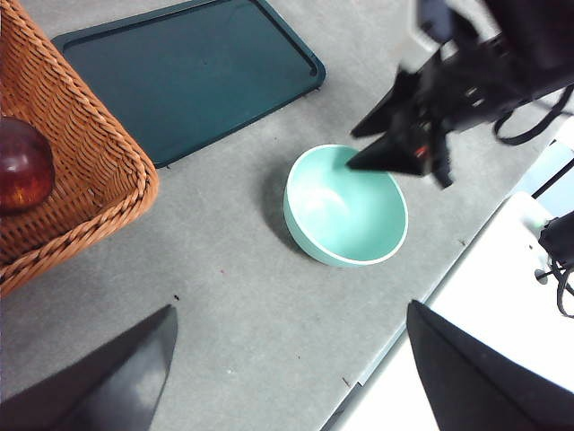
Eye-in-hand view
- Up or down, and how much, to bring the fingers in line with the plum in the wrist camera picture?
- Up by 0.3 inches
- how far left-right is the bowl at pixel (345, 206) relative to the hand
- Right by 2.1 inches
- Is the plum sitting left or right of the fingertips?
- Left
